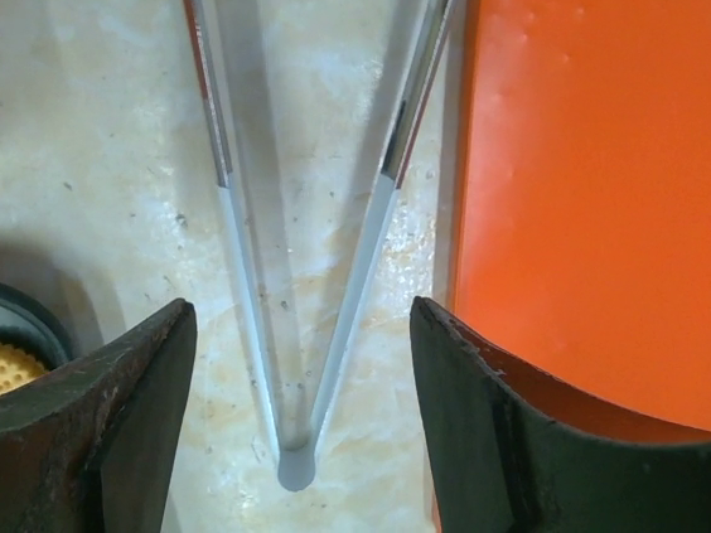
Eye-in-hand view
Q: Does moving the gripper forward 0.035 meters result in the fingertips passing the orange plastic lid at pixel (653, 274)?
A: No.
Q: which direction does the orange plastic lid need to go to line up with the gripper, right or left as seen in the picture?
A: Left.
